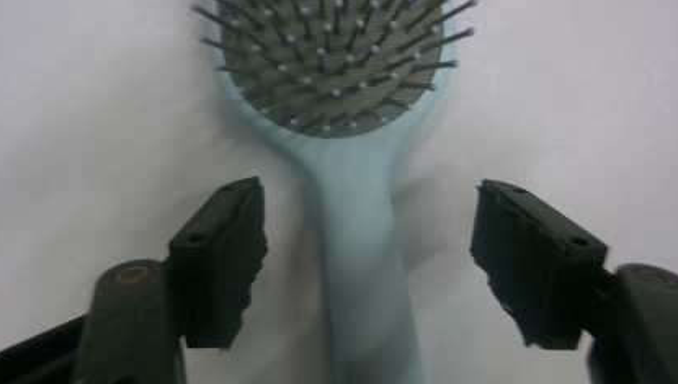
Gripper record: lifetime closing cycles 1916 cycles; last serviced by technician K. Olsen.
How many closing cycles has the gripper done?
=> The gripper has done 1916 closing cycles.
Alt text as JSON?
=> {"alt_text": "A pale blue paddle hairbrush lying between two black gripper jaws"}
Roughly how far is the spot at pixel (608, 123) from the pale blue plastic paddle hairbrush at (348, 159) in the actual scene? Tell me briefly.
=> It comes to 10 centimeters.
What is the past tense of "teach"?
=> The past tense of "teach" is "taught".
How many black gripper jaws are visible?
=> Two black jaws.
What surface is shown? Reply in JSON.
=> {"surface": "plain, whitish surface"}
